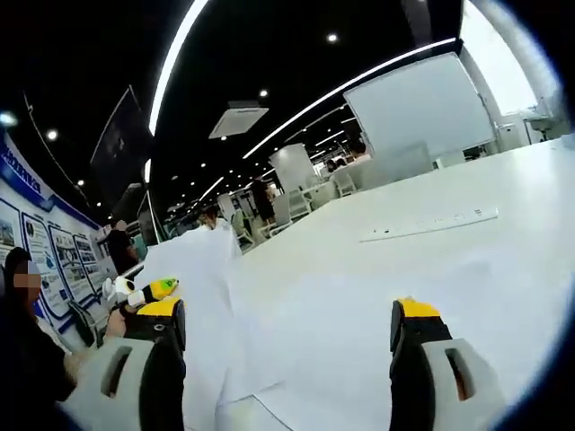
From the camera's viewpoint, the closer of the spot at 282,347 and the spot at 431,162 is the spot at 282,347.
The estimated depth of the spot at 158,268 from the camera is 27.6 cm.
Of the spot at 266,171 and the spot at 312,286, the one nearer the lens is the spot at 312,286.
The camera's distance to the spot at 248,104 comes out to 284.8 cm.
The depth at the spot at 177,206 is 451.2 cm.
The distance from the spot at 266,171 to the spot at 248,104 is 226.2 cm.
